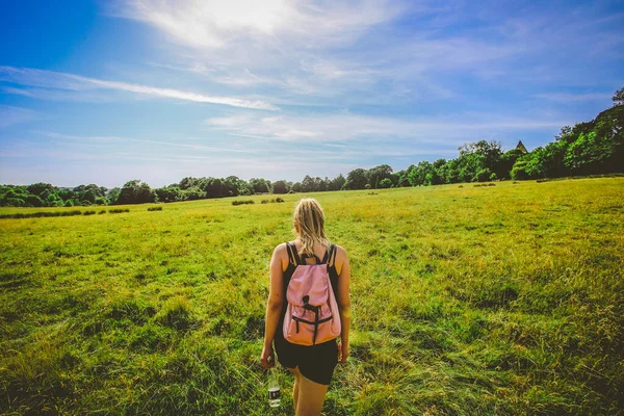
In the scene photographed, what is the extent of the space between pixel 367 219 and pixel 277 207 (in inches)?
751

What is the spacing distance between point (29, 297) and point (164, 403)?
7.29m

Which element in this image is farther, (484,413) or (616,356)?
(616,356)

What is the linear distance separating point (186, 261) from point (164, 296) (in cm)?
354

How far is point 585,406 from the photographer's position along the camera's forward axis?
354 cm

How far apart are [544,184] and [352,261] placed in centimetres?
4186

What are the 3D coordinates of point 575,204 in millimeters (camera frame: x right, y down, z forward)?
(19478, -269, 18359)

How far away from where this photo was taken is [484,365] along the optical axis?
4387mm

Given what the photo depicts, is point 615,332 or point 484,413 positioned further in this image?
point 615,332

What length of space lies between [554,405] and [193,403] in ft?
17.6

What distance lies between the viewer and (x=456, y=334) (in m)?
5.26

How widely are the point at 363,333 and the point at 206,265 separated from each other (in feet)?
24.3

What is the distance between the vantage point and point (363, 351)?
4.88 m

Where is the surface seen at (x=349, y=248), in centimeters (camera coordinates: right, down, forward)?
(185, 195, 1209)

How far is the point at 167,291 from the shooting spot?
787 centimetres

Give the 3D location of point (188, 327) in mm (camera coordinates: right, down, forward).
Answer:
(-2931, 2832, 5910)

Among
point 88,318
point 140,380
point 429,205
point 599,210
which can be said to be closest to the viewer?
point 140,380

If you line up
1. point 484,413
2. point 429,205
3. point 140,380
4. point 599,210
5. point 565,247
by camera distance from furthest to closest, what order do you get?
point 429,205 > point 599,210 > point 565,247 > point 140,380 > point 484,413

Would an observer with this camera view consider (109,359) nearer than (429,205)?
Yes

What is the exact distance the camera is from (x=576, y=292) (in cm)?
629

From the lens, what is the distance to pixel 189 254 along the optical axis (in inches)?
477

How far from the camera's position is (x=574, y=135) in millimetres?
75688

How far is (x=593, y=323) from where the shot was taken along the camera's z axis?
504cm
